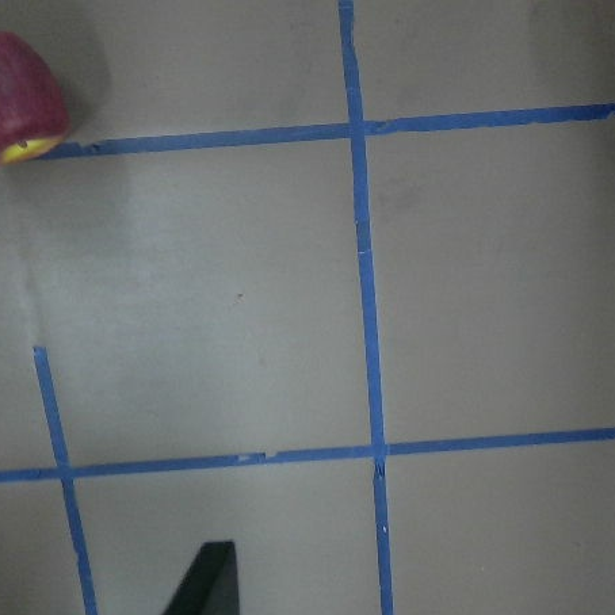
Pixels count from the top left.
Question: How far is the dark maroon apple near <3, 107> beyond where the jaws currently end, along the gripper axis? Roughly is fine.
Answer: About 220 mm.

Question: Identify whether the dark maroon apple near <3, 107> is left or right of the gripper in the image.
Answer: The answer is left.

